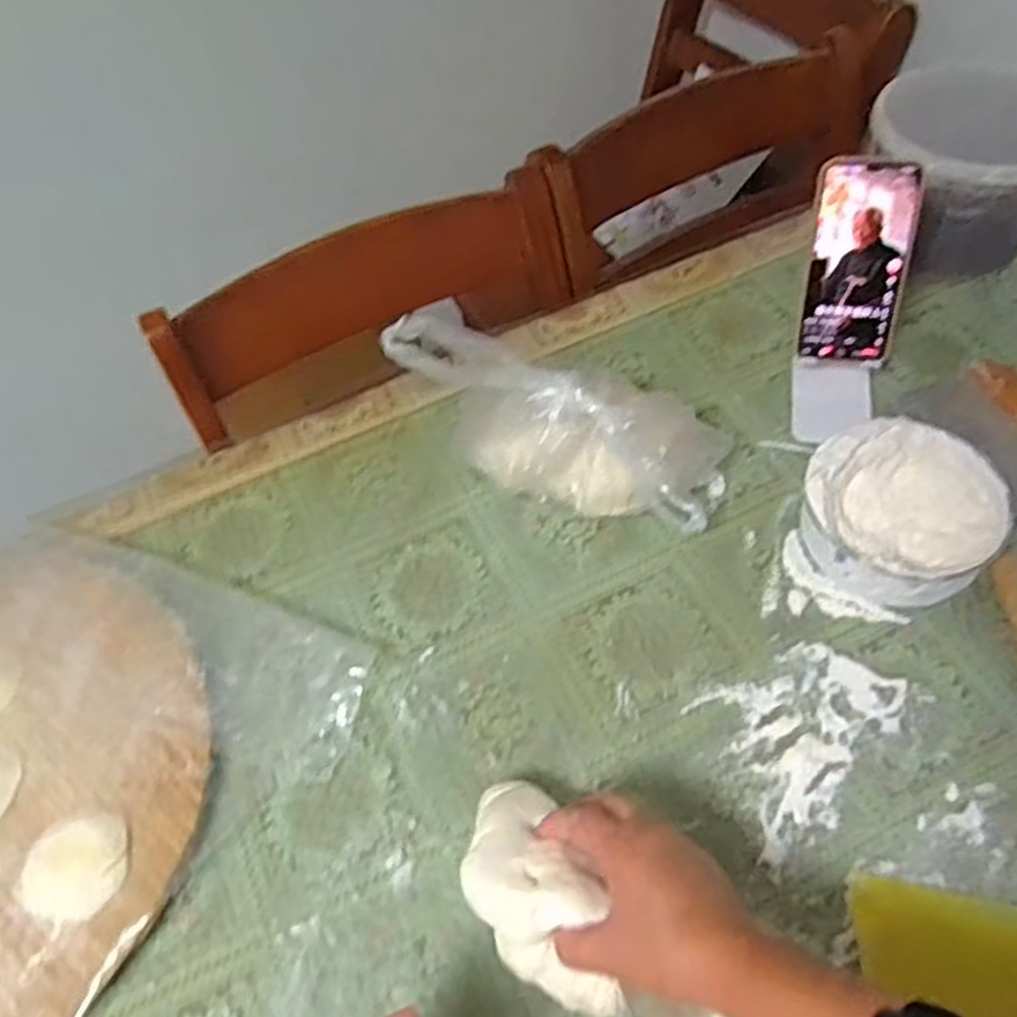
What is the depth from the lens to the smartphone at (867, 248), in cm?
68.5
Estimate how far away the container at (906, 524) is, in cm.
64.1
